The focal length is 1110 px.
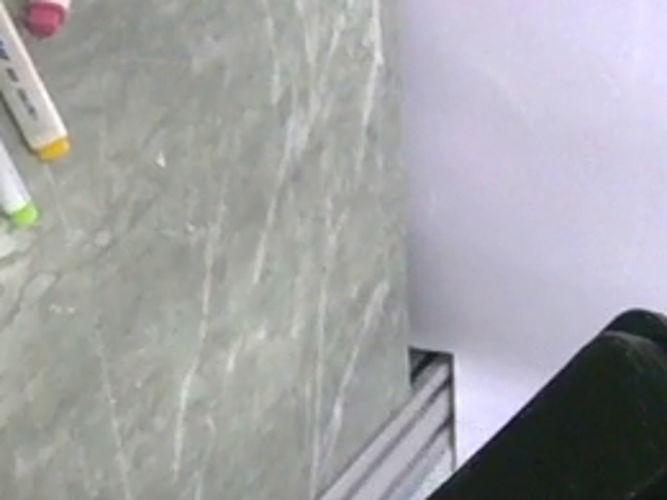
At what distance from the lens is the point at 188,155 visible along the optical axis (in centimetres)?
45.9

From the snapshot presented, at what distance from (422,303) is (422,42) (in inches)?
6.67

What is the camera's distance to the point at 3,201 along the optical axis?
344 mm

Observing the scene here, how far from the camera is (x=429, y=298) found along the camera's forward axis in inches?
30.40

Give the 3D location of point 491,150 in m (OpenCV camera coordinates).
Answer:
(0.091, -0.058, 0.727)

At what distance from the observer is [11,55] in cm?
33.9

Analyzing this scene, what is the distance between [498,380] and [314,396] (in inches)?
8.46

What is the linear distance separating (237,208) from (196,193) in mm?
36

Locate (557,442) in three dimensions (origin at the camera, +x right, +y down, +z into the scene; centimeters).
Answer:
(3.1, 2.8, 16.7)

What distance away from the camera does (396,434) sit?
0.705m

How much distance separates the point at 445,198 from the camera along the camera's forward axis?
0.746 meters

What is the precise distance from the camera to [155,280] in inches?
17.29

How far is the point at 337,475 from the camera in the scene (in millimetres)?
628

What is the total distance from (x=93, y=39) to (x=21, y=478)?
15.7cm

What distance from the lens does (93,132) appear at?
397 millimetres

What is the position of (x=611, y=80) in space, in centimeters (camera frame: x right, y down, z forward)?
(14.9, -9.2, 69.0)

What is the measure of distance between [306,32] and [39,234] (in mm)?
222

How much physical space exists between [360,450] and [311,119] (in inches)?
7.96
